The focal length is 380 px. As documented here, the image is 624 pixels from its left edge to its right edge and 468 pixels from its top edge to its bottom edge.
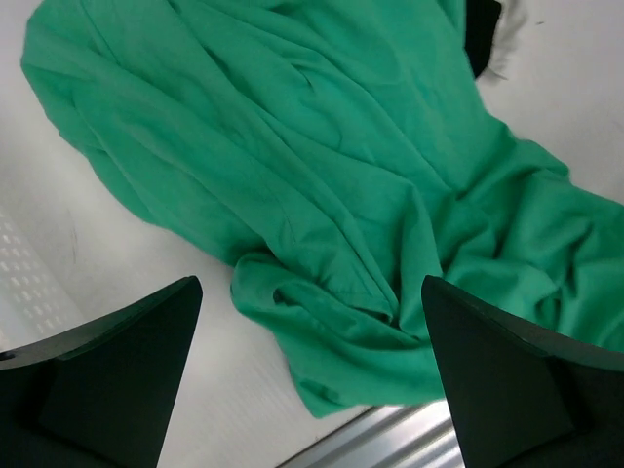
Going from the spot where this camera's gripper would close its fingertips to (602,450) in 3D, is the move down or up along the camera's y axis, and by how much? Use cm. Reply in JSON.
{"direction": "down", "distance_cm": 1.7}

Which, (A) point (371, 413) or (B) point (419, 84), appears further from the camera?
(A) point (371, 413)

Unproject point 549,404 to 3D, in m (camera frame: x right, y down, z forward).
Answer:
(0.044, 0.030, 0.070)

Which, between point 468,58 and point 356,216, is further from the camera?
point 468,58

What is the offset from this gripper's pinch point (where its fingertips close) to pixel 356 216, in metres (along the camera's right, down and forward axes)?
(0.029, -0.032, 0.099)

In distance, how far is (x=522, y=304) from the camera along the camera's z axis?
24.4 centimetres

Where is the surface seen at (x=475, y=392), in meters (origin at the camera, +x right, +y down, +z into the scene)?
(0.044, 0.041, 0.103)

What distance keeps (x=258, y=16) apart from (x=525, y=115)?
0.692 feet

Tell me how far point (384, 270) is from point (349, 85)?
4.98 inches

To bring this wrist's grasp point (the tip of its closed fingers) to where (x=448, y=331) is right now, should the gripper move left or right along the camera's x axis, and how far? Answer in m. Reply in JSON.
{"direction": "right", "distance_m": 0.045}

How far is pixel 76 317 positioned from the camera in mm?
272

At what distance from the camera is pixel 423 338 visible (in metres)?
0.268

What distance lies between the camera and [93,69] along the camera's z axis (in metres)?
0.205

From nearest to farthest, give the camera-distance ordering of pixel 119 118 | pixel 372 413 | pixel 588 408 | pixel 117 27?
pixel 588 408 → pixel 117 27 → pixel 119 118 → pixel 372 413

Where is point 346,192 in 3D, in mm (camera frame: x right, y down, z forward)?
(19, -29, 232)

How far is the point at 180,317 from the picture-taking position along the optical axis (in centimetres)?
13.0

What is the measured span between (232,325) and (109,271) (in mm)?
100

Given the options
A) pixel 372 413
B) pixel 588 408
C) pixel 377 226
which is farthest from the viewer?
pixel 372 413

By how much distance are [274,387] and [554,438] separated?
0.837 feet

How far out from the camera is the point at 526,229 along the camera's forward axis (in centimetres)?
25.0

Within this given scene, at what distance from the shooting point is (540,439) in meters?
0.073

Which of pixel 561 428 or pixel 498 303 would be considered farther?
pixel 498 303

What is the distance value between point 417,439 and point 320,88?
276mm

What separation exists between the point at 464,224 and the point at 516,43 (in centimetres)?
14.2

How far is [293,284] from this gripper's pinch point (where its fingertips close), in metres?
0.099

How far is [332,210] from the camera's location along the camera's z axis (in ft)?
0.771

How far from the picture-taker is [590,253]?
250mm
